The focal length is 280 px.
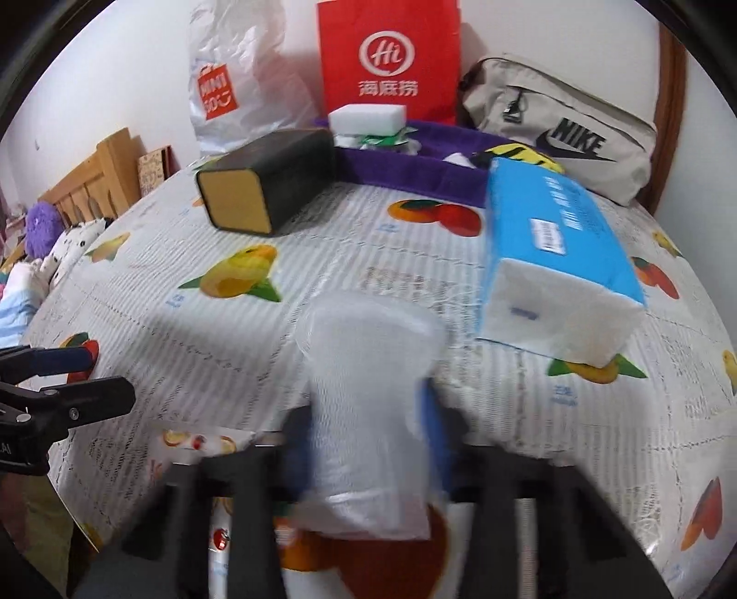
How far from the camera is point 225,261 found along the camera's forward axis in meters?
0.197

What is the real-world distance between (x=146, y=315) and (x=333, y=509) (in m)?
0.184

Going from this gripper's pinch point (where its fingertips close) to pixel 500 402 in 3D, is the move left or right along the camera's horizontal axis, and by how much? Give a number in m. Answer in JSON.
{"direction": "right", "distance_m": 0.059}

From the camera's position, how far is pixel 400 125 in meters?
0.284

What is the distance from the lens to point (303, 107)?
38.9 cm

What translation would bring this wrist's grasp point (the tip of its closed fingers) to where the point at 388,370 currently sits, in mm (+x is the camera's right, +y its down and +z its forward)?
(5, -10, 1)

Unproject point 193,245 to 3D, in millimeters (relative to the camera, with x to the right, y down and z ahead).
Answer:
(-166, -62, 216)

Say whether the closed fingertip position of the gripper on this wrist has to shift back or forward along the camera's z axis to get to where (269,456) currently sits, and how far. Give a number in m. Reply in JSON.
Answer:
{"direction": "back", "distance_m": 0.060}

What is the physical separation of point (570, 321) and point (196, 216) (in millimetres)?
344

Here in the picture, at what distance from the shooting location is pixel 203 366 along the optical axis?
0.441ft

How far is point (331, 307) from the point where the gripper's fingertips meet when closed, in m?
0.054

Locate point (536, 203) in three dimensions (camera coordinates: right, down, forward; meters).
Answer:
(0.094, -0.063, 0.136)

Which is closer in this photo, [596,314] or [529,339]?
[596,314]

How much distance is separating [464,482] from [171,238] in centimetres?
31.0

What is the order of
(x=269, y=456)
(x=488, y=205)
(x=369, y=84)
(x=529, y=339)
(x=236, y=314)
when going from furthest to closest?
1. (x=369, y=84)
2. (x=488, y=205)
3. (x=236, y=314)
4. (x=529, y=339)
5. (x=269, y=456)

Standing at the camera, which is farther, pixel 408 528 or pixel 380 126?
pixel 380 126

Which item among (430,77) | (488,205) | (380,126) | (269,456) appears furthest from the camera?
(430,77)

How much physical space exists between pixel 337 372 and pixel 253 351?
0.050 m

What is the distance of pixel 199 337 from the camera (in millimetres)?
148

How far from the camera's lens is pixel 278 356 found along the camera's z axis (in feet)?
0.460

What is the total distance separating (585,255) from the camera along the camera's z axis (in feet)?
0.349

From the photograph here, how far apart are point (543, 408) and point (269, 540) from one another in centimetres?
12.9

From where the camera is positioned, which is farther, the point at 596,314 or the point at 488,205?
the point at 488,205

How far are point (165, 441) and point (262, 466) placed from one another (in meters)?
0.090

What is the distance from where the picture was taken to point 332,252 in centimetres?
19.9

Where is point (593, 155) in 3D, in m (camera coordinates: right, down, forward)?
(0.336, -0.242, 0.285)

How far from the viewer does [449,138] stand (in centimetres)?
36.8
